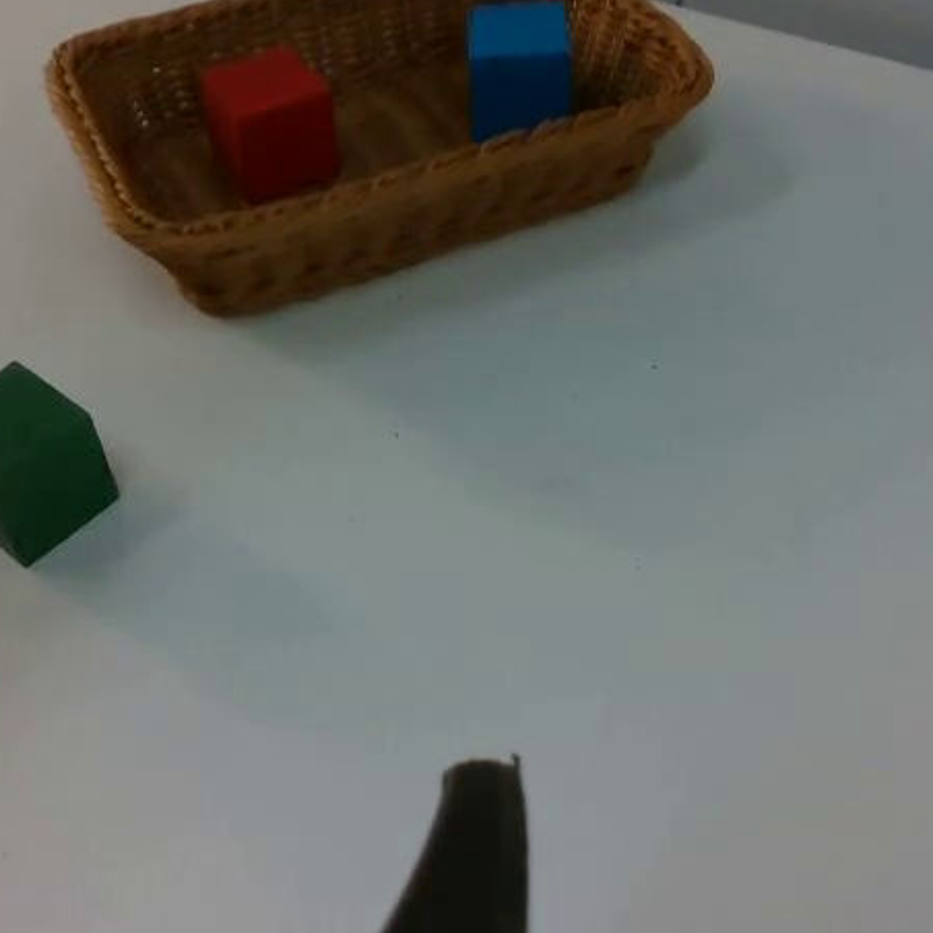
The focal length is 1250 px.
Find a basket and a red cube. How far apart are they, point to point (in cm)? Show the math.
Basket: pixel (420, 192), depth ≈ 54.9 cm
Red cube: pixel (269, 106), depth ≈ 59.4 cm
Difference across the image ≈ 8.8 cm
Depth difference = 59.4 − 54.9 = 4.5 cm
Distance = √(difference across the image² + depth difference²) = √(8.8² + 4.5²) = 9.9 cm
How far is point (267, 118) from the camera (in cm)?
59.7
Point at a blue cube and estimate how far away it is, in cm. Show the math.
Pixel: (521, 71)
Edges: (471, 73), (570, 68)
Span in pixels = √((570 − 471)² + (73 − 68)²) = 99 px
Physical span ≈ 4.8 cm
Depth = focal length × physical span ÷ span in pixels = 1250 × 4.8 ÷ 99 = 60.6 cm
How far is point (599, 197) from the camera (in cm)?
62.9
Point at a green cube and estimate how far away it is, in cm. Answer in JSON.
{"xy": [15, 453], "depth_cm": 47.4}
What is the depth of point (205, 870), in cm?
41.5
